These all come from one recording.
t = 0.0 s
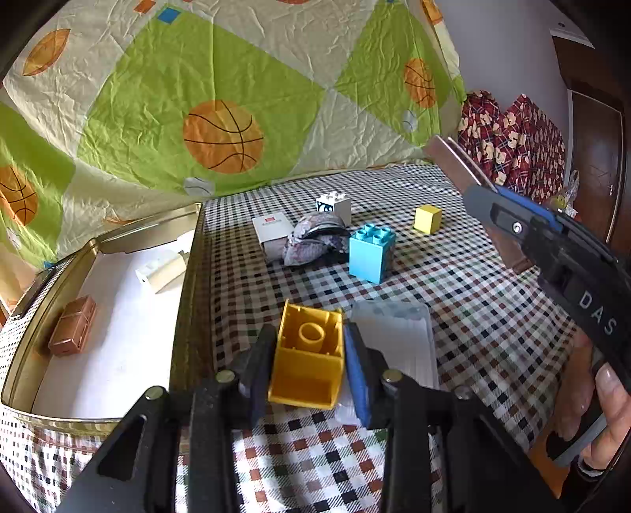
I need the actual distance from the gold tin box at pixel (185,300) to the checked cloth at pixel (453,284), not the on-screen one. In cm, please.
About 21.7 cm.
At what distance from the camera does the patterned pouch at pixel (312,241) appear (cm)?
About 21.2 cm.
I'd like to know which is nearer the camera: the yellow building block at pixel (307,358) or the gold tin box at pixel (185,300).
The yellow building block.
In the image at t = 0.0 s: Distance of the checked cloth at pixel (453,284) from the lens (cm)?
About 19.3 cm.
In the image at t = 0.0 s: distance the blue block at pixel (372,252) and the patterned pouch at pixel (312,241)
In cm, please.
About 5.3 cm.
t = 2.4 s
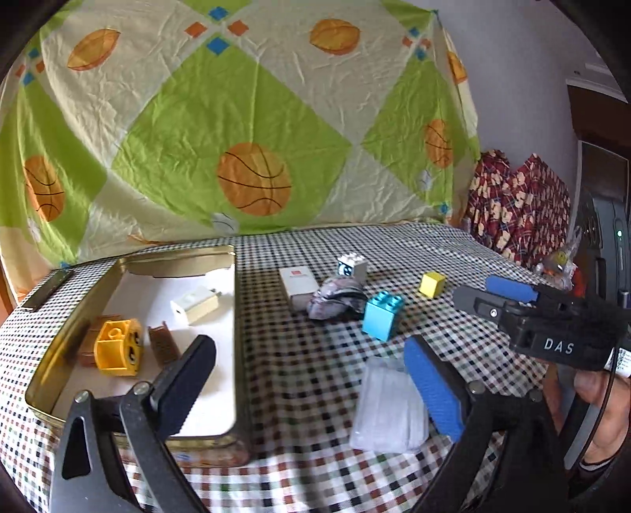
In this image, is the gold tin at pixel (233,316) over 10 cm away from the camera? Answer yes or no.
Yes.
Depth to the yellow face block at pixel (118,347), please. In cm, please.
About 14.7 cm.
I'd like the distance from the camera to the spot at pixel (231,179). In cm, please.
About 43.8 cm.
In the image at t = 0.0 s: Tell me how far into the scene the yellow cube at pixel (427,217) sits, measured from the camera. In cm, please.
About 26.7 cm.
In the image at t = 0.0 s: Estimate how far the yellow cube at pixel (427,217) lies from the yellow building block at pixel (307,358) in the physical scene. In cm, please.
About 24.4 cm.
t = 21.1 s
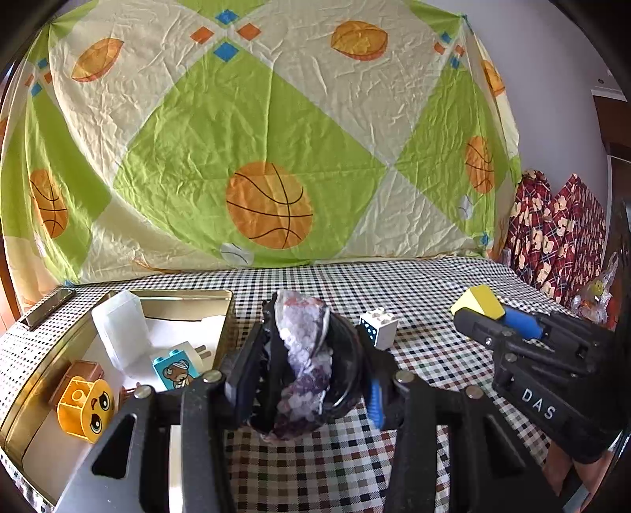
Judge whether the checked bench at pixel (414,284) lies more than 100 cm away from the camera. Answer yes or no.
No.
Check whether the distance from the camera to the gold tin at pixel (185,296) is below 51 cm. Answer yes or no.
Yes.
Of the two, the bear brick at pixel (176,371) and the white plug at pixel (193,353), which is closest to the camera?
The bear brick.
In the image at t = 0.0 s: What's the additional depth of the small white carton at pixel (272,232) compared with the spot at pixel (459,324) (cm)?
About 9.2 cm.
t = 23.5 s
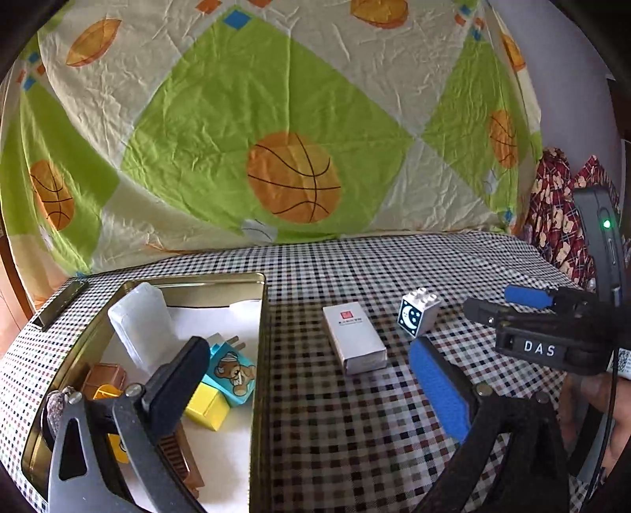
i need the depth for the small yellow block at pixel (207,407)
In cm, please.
About 13.5 cm.
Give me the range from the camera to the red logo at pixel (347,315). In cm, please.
About 23.4 cm.
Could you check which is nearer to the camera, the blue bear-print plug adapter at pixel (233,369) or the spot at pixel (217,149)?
The blue bear-print plug adapter at pixel (233,369).
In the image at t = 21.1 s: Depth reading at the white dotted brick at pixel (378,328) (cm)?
About 23.7 cm.
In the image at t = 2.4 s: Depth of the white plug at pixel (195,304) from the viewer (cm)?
About 24.7 cm.
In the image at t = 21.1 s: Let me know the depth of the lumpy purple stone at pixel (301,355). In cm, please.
About 8.9 cm.
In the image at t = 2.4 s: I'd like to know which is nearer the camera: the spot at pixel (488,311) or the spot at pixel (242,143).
The spot at pixel (488,311).
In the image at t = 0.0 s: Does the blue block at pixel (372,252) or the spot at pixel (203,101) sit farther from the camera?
The spot at pixel (203,101).
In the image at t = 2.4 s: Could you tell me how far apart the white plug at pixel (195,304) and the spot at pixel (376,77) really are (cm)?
About 62.7 cm.
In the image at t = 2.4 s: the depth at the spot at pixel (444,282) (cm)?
About 31.6 cm.
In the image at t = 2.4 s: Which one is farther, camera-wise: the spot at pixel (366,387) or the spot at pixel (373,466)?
The spot at pixel (366,387).
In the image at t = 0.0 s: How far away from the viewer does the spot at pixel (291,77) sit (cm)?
About 37.0 cm.
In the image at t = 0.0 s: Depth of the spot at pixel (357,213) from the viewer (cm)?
About 34.3 cm.
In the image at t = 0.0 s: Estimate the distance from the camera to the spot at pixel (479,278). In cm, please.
About 19.4 cm.
